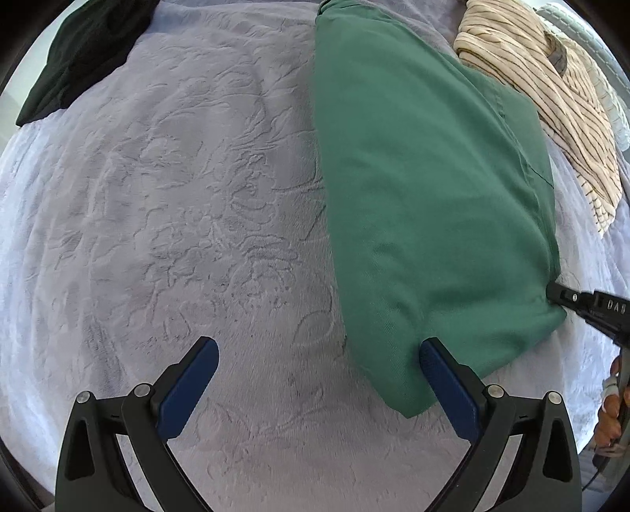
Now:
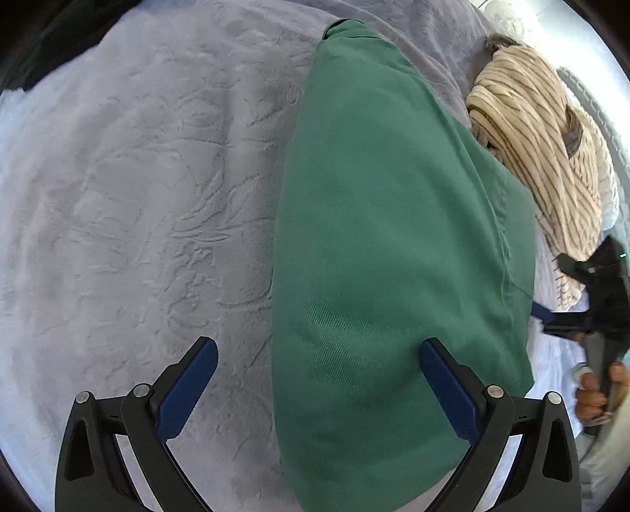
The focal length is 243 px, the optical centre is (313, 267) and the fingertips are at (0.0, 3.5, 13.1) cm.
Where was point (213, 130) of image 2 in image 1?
[250, 87]
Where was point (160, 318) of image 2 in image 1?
[223, 205]
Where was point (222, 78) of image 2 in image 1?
[246, 58]
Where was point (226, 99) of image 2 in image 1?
[254, 70]
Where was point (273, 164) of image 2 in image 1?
[300, 99]
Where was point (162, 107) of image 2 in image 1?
[205, 81]
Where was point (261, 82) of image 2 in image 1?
[277, 55]
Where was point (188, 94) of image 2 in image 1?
[223, 71]
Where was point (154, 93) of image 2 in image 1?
[195, 75]
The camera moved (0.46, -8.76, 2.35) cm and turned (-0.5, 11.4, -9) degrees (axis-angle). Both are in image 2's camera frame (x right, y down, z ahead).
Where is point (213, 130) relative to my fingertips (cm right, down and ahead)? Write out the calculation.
In image 1: (250, 87)
Lens distortion: too large to triangulate
Estimated depth ~ 14.3 cm
Right of the camera ~ -7.1 cm
Down from the camera ~ -9.7 cm
Offset = (right, down, depth) - fingertips = (-7.1, -9.7, 14.3) - (0.0, 3.5, 13.1) = (-7.1, -13.2, 1.2) cm
Between the fingers? no
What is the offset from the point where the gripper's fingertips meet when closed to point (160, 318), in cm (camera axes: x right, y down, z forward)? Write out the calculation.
In image 1: (223, 205)
Lens distortion: too large to triangulate
Estimated depth ~ 12.5 cm
Right of the camera ~ -9.4 cm
Down from the camera ~ 3.2 cm
Offset = (right, down, depth) - fingertips = (-9.4, 3.2, 12.5) - (0.0, 3.5, 13.1) = (-9.4, -0.3, -0.6) cm
Between the fingers? no
